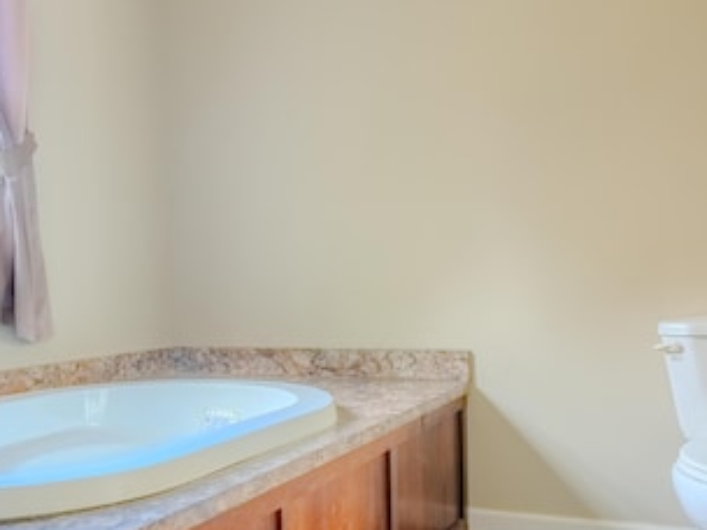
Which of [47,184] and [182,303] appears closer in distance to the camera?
[47,184]

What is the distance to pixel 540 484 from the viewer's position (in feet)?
9.17

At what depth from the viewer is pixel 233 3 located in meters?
3.27

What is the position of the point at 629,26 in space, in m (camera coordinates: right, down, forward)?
(0.88, -0.77, 2.71)

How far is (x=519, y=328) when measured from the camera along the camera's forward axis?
282 centimetres

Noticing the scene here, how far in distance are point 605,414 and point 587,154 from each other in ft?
2.86

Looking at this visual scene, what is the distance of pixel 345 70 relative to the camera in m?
3.08

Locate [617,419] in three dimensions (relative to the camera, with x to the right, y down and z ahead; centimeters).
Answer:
(86, 52, 270)

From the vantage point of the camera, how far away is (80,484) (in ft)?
4.12

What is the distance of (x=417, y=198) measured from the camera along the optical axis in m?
2.96

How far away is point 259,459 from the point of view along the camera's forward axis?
164cm

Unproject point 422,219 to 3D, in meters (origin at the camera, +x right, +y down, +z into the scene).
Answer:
(0.24, -0.17, 2.95)

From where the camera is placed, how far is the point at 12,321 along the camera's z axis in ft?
8.10

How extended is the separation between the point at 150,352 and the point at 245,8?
1.49 metres

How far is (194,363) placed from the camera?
3.27 meters

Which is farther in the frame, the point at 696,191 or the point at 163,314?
the point at 163,314

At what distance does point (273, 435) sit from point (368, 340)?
1304 mm

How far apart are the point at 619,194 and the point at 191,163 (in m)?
1.70

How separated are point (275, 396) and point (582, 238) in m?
1.17

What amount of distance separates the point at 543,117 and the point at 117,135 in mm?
1626

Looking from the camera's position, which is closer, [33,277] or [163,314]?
[33,277]
